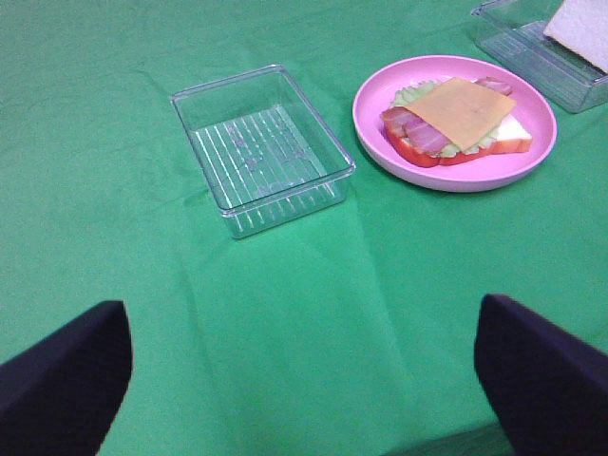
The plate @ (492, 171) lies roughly 413mm from the fingertips.
